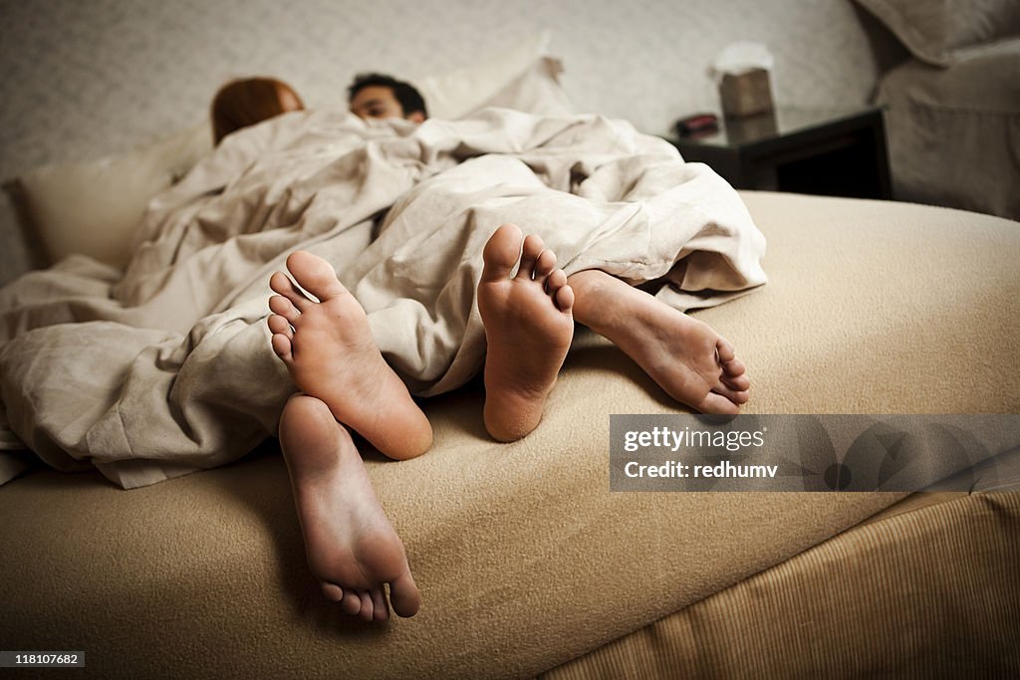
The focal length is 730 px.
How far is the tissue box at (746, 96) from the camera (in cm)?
200.2
